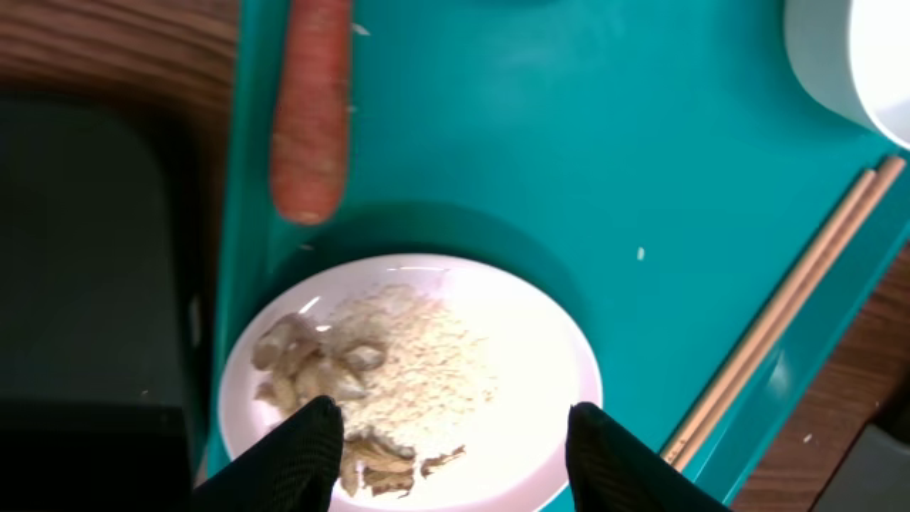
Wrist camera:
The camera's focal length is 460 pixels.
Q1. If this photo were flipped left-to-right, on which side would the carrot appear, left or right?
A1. right

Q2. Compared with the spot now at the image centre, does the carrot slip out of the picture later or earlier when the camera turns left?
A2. later

